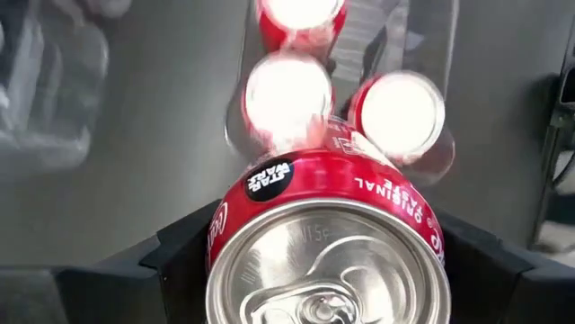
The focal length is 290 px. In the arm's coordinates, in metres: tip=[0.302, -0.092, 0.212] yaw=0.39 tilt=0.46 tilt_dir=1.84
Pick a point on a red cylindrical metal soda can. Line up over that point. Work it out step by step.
Red cylindrical metal soda can: pixel (328, 247)
Going straight down, the gripper lands at: (317, 215)
Offset right in the image ≈ -0.003 m
Offset up in the image ≈ -0.005 m
Image right, in the arm's axes = (cos(yaw), sin(yaw)) = (cos(0.39), sin(0.39)) = (0.925, 0.380)
Image up, in the arm's axes = (-sin(yaw), cos(yaw)) = (-0.380, 0.925)
Move = offset right × image right + offset up × image up = -0.003 × (0.925, 0.380) + (-0.005) × (-0.380, 0.925) = (-0.001, -0.006) m
Target = tip + move = (0.302, -0.092) + (-0.001, -0.006) = (0.301, -0.098) m
Length of the move = √((-0.001)² + (-0.006)²) = 0.006 m
Already lined up (within 0.02 m)? 0.006 < 0.02, so yes
